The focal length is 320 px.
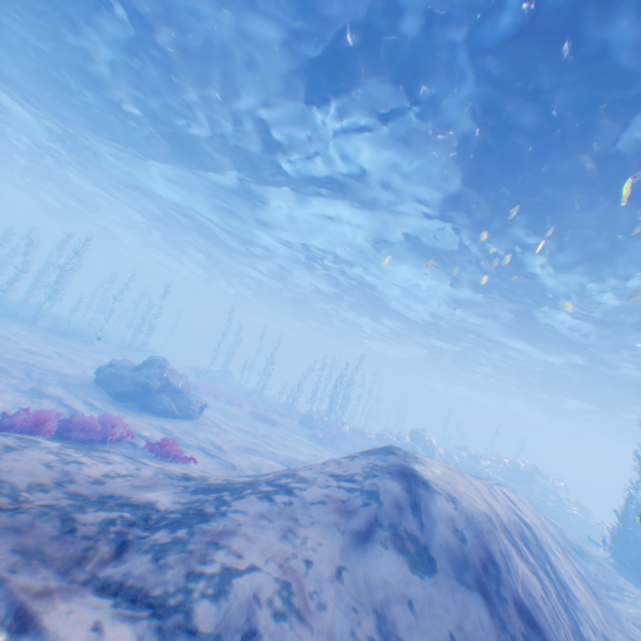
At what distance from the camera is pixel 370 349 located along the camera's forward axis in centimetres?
5447

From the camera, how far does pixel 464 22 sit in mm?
7402

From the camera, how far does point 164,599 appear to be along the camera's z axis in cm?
258

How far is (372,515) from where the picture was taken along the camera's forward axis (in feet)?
13.2

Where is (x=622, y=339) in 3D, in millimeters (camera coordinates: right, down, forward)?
(17327, 1063, 18391)

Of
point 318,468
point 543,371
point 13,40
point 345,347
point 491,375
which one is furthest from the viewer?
point 345,347

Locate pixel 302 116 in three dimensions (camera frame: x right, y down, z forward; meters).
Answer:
(-0.65, -7.57, 11.91)

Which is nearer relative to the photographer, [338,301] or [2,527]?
[2,527]

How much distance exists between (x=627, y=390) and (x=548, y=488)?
33.4 feet

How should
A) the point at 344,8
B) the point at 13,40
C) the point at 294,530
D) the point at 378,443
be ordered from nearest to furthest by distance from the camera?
1. the point at 294,530
2. the point at 344,8
3. the point at 13,40
4. the point at 378,443

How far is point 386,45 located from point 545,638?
473 inches

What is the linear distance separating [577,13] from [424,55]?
3.20 m

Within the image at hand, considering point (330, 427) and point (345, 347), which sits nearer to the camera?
point (330, 427)

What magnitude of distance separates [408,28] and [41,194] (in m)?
49.7

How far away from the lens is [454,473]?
5.54 metres

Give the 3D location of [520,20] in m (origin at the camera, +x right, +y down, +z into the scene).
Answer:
(4.36, -6.54, 6.99)

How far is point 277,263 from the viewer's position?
29.8 metres

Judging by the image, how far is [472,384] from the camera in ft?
161

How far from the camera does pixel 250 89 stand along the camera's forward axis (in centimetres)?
1165

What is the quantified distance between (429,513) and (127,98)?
64.7 feet

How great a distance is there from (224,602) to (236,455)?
9.52 m

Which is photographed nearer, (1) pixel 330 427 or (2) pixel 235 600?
(2) pixel 235 600

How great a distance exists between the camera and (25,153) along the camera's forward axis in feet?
91.0
